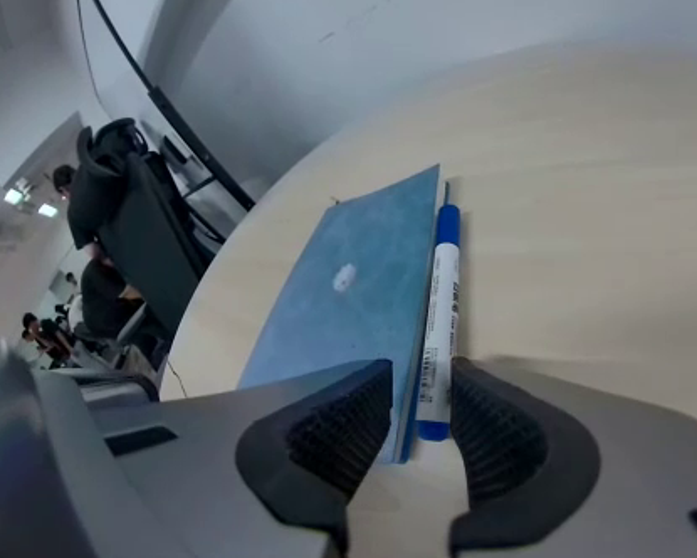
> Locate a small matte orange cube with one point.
I don't see any small matte orange cube in this image.
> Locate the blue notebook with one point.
<335, 279>
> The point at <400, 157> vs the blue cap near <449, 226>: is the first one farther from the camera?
Yep.
